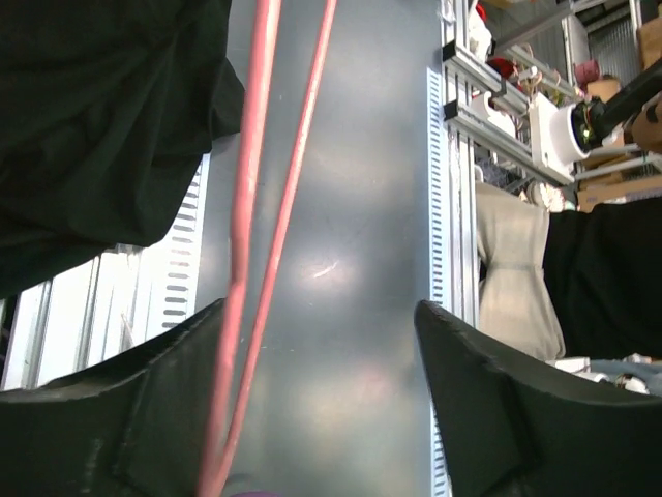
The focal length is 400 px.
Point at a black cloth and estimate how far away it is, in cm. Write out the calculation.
Pixel: (601, 264)
Opposite edges: (602, 204), (602, 357)
Apparent span = 357 − 204 = 153 px
Physical span ≈ 35.4 cm
Distance from the camera = focal length × physical span ÷ apparent span = 400 × 35.4 ÷ 153 = 92.5 cm
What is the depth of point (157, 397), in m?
0.08
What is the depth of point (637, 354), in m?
0.90
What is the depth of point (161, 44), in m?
0.31
